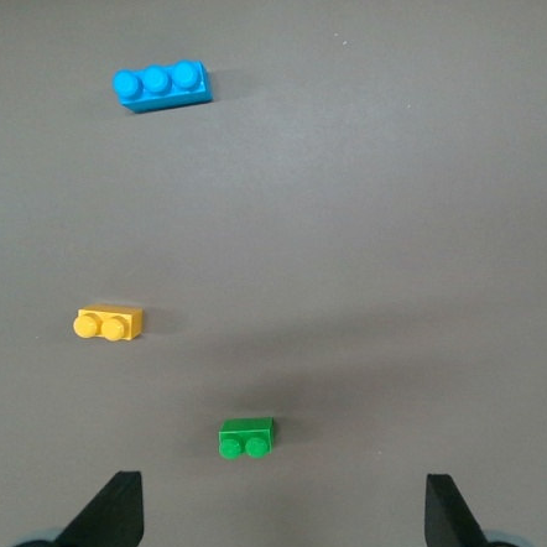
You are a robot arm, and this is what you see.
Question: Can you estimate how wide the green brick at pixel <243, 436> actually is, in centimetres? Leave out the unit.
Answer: 6.4

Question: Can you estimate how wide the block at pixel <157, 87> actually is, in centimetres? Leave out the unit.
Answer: 4.9

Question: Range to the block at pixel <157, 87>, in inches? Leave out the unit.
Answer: 19.9

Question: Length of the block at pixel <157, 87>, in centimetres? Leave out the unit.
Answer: 9.9

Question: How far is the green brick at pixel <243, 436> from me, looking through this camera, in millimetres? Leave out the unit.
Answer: 587

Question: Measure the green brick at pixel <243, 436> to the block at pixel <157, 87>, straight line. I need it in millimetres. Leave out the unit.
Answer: 409

